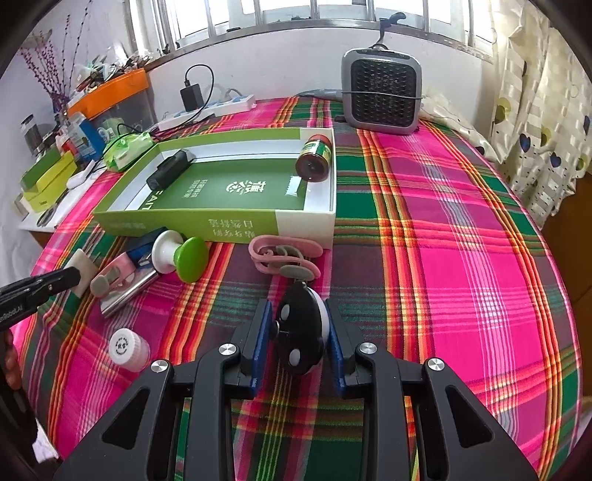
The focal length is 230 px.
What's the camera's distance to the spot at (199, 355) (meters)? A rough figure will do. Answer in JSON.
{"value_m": 0.12}

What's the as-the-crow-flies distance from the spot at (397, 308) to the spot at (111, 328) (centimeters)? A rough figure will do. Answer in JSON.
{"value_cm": 22}

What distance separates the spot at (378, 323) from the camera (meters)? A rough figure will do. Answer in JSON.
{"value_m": 0.12}

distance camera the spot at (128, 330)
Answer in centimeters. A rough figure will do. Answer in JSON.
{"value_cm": 11}

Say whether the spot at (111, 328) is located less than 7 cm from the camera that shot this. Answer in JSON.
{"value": false}

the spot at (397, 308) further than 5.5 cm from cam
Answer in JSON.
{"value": true}

